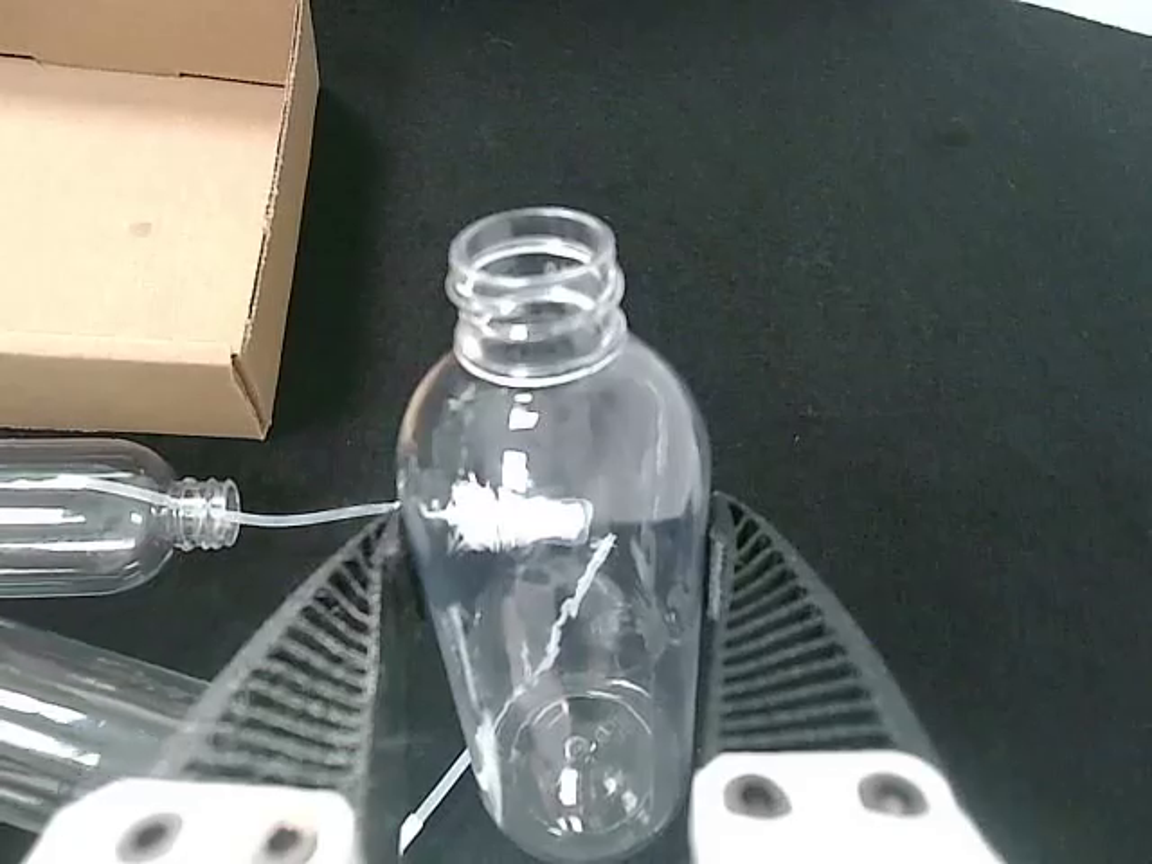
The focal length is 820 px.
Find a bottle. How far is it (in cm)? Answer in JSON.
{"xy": [553, 445], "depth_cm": 10.8}
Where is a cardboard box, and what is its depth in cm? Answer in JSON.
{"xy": [157, 116], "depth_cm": 31.4}
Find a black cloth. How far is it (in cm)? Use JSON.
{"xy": [877, 206], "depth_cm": 33.5}
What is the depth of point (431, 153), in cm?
32.0
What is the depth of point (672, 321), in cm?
30.0
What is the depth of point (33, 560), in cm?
22.0
